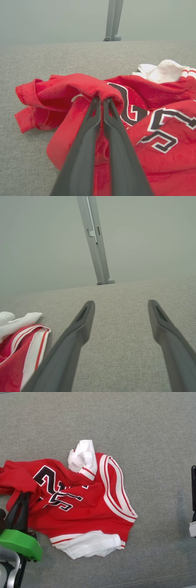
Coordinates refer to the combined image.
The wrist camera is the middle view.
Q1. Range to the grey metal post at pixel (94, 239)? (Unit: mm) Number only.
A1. 632

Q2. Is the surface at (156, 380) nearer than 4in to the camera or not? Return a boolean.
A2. False

